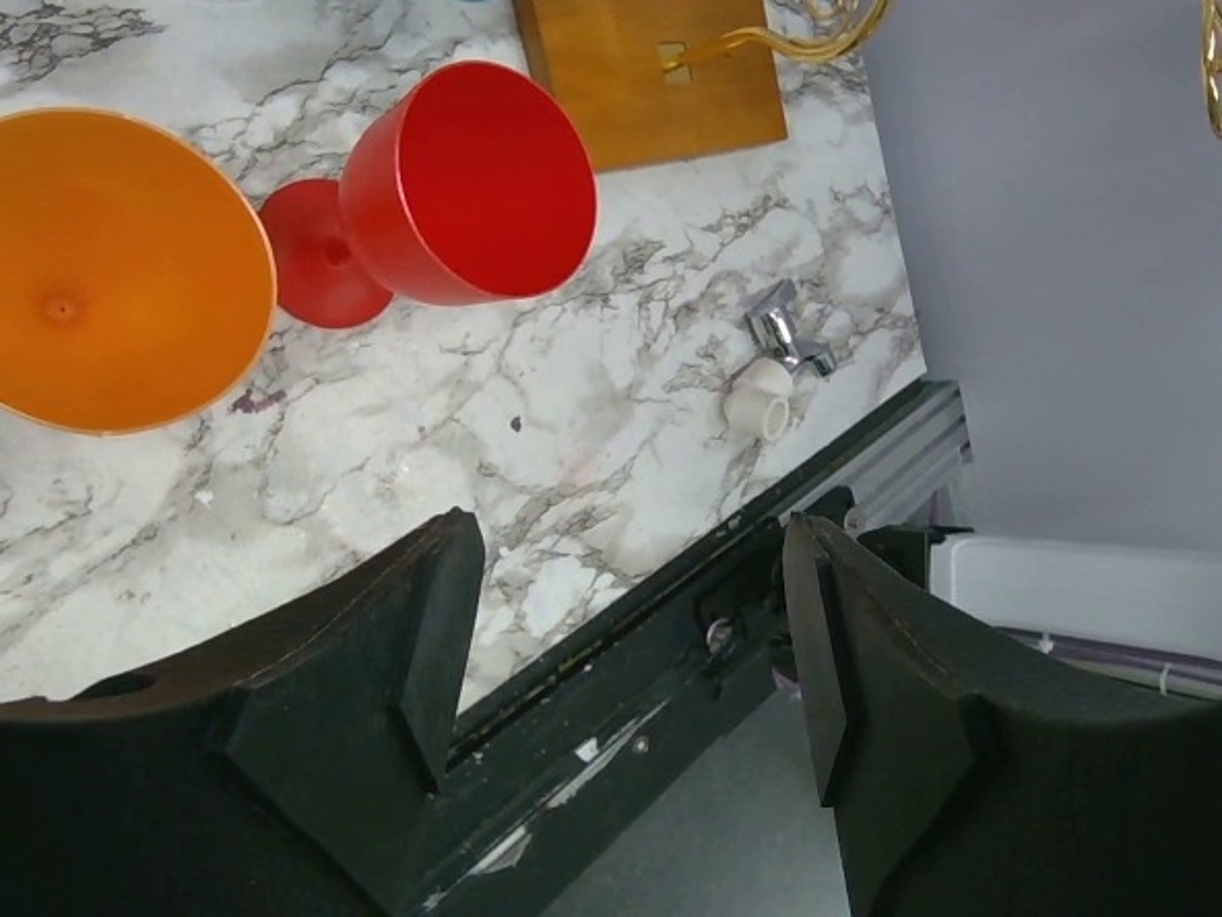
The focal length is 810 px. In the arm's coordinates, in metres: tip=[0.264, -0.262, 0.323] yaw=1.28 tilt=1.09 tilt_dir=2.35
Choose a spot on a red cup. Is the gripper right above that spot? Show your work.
Red cup: at (461, 203)
Spot straight below the gripper: (201, 479)
Offset right in the image ≈ 0.068 m
Offset up in the image ≈ 0.116 m
Image right, in the arm's axes = (cos(yaw), sin(yaw)) = (cos(1.28), sin(1.28)) = (0.287, 0.958)
Image up, in the arm's axes = (-sin(yaw), cos(yaw)) = (-0.958, 0.287)
Move = offset right × image right + offset up × image up = 0.068 × (0.287, 0.958) + 0.116 × (-0.958, 0.287) = (-0.092, 0.098) m
New position = tip + move = (0.264, -0.262) + (-0.092, 0.098) = (0.172, -0.164) m
Length of the move = √((-0.092)² + 0.098²) = 0.134 m
Lined up (within 0.02 m)? 0.134 ≥ 0.02, so no
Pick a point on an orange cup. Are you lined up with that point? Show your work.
Orange cup: at (135, 255)
Spot straight below the gripper: (201, 479)
Offset right in the image ≈ -0.044 m
Offset up in the image ≈ 0.081 m
Image right, in the arm's axes = (cos(yaw), sin(yaw)) = (cos(1.28), sin(1.28)) = (0.287, 0.958)
Image up, in the arm's axes = (-sin(yaw), cos(yaw)) = (-0.958, 0.287)
Move = offset right × image right + offset up × image up = -0.044 × (0.287, 0.958) + 0.081 × (-0.958, 0.287) = (-0.090, -0.019) m
New position = tip + move = (0.264, -0.262) + (-0.090, -0.019) = (0.174, -0.281) m
Length of the move = √((-0.090)² + (-0.019)²) = 0.092 m
Lined up (within 0.02 m)? 0.092 ≥ 0.02, so no
